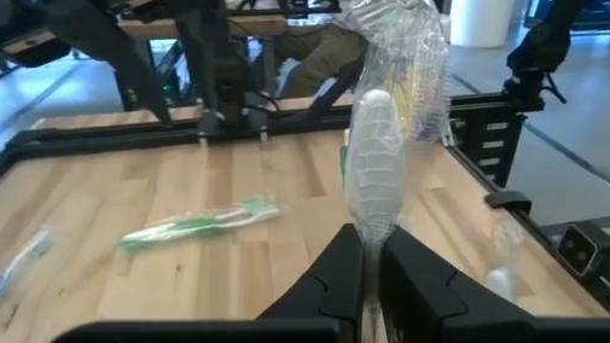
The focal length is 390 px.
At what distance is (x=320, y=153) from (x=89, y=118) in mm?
517

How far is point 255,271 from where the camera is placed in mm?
441

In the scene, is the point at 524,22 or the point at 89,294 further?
the point at 524,22

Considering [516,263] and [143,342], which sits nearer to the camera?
[143,342]

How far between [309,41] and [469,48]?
281.3cm

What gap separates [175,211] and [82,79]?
3974 mm

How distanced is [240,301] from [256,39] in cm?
168.8

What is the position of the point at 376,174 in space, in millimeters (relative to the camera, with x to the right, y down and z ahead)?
(17, 1, 94)

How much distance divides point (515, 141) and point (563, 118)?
2397 millimetres

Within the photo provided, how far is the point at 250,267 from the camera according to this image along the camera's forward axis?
445 millimetres

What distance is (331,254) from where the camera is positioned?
0.274ft

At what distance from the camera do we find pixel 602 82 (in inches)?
131.96

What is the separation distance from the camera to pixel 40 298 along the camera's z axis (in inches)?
16.68

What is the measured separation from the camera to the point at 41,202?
584 mm

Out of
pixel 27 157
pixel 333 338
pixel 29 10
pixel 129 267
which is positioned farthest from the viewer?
pixel 27 157

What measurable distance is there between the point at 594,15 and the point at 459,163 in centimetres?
499.8

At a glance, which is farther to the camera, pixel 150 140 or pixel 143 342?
pixel 150 140

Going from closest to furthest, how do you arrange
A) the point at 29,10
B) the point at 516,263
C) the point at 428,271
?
the point at 428,271 → the point at 29,10 → the point at 516,263

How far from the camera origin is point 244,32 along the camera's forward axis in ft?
6.135

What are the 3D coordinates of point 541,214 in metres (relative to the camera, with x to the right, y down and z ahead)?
(1.134, 0.206, 1.782)

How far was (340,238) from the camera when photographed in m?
0.093

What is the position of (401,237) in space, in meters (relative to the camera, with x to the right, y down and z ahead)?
(0.023, 0.016, 0.093)

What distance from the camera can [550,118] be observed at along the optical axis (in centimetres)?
270.6
